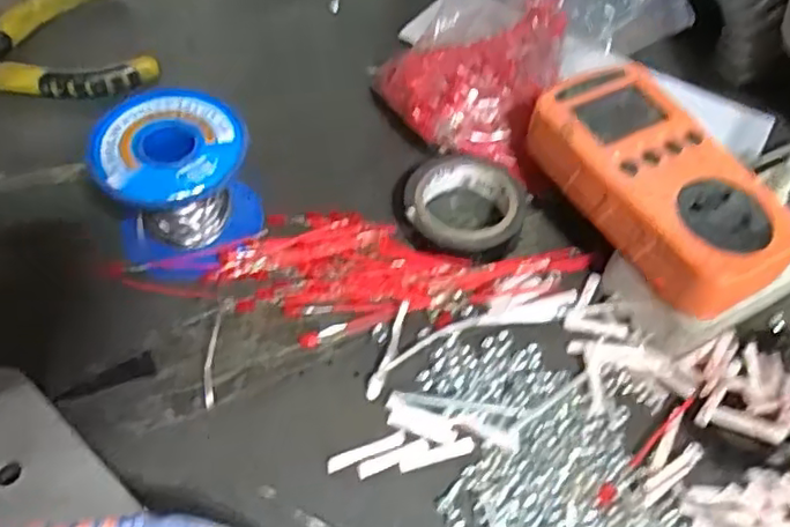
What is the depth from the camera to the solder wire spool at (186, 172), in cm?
32.1
